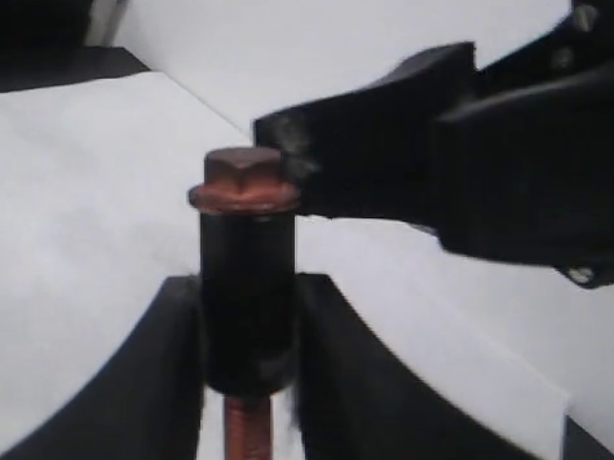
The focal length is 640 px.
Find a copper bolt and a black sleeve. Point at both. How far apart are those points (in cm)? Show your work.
Copper bolt: pixel (244, 177), depth: about 10.7 cm
Black sleeve: pixel (244, 288), depth: about 10.6 cm
Difference across the image: about 1.8 cm
Depth difference = 10.7 - 10.6 = 0.1 cm
Distance = sqrt(difference across the image^2 + depth difference^2) = sqrt(1.8^2 + 0.1^2) = 1.8 cm
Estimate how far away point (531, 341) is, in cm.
63.2
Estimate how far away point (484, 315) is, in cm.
65.3
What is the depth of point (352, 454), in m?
0.07
